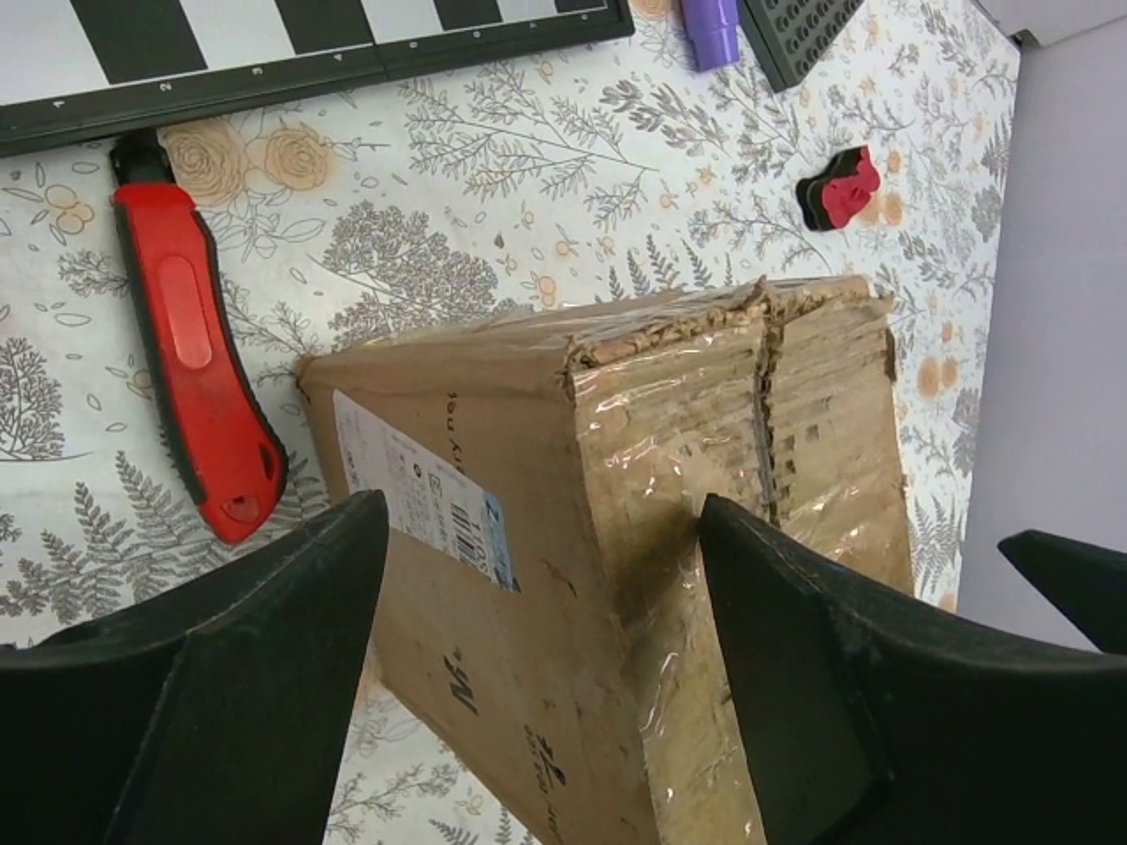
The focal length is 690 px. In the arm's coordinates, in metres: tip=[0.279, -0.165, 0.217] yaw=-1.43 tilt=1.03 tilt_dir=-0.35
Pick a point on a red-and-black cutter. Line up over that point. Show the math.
Red-and-black cutter: pixel (229, 453)
Where the gripper would land: (543, 512)
Offset right in the image: about -0.024 m
Offset up in the image: about 0.006 m
Image right, in the arm's axes = (cos(yaw), sin(yaw)) = (cos(-1.43), sin(-1.43)) = (0.140, -0.990)
Image up, in the arm's axes = (-sin(yaw), cos(yaw)) = (0.990, 0.140)
Move = offset right * image right + offset up * image up = -0.024 * (0.140, -0.990) + 0.006 * (0.990, 0.140) = (0.003, 0.025) m
New position = tip + move = (0.279, -0.165) + (0.003, 0.025) = (0.282, -0.140) m
Distance to move = sqrt(0.003^2 + 0.025^2) = 0.025 m
Lined up before the move (within 0.02 m)? 0.025 >= 0.02, so no
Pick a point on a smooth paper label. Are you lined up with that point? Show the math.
Smooth paper label: pixel (435, 506)
Where the gripper would land: (543, 512)
Offset right in the image: about 0.006 m, ignoring height (the point only appears left of the landing spot because of the viewpoint)
Offset up in the image: about -0.005 m
Image right, in the arm's axes = (cos(yaw), sin(yaw)) = (cos(-1.43), sin(-1.43)) = (0.140, -0.990)
Image up, in the arm's axes = (-sin(yaw), cos(yaw)) = (0.990, 0.140)
Move = offset right * image right + offset up * image up = 0.006 * (0.140, -0.990) + (-0.005) * (0.990, 0.140) = (-0.004, -0.007) m
New position = tip + move = (0.279, -0.165) + (-0.004, -0.007) = (0.275, -0.172) m
Distance to move = sqrt((-0.004)^2 + (-0.007)^2) = 0.008 m
Lined up (within 0.02 m)? 0.008 < 0.02, so yes
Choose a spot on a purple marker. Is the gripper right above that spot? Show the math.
Purple marker: pixel (722, 34)
Where the gripper would land: (543, 512)
Offset right in the image: about 0.249 m
Offset up in the image: about 0.254 m
Image right, in the arm's axes = (cos(yaw), sin(yaw)) = (cos(-1.43), sin(-1.43)) = (0.140, -0.990)
Image up, in the arm's axes = (-sin(yaw), cos(yaw)) = (0.990, 0.140)
Move = offset right * image right + offset up * image up = 0.249 * (0.140, -0.990) + 0.254 * (0.990, 0.140) = (0.286, -0.211) m
New position = tip + move = (0.279, -0.165) + (0.286, -0.211) = (0.565, -0.376) m
Distance to move = sqrt(0.286^2 + (-0.211)^2) = 0.355 m
Lined up (within 0.02 m)? 0.355 >= 0.02, so no
